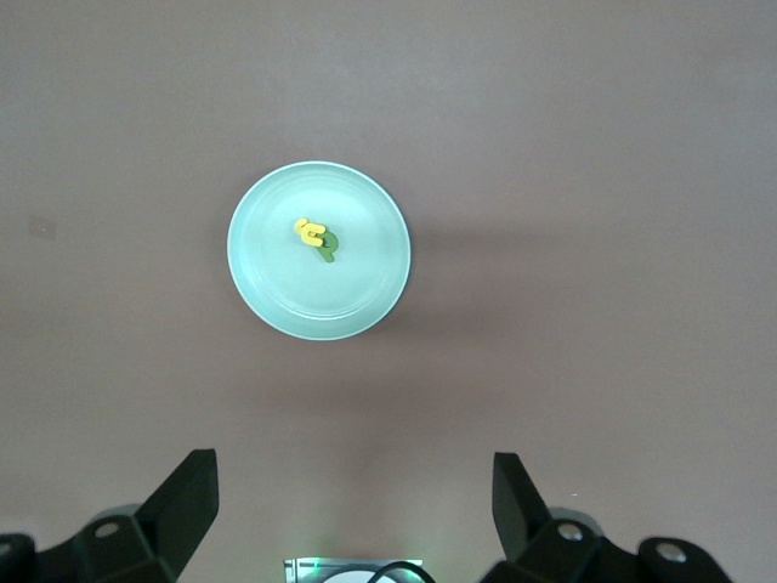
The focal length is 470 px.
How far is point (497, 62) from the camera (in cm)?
47.5
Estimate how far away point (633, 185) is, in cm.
50.3
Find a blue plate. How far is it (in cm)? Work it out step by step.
Location: (311, 298)
Opposite edges: (227, 250), (409, 250)
Apparent span = 409 − 227 = 182 px
Real span ≈ 19.8 cm
Distance = focal length × real span ÷ apparent span = 470 × 19.8 ÷ 182 = 51.1 cm
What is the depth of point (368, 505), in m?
0.606
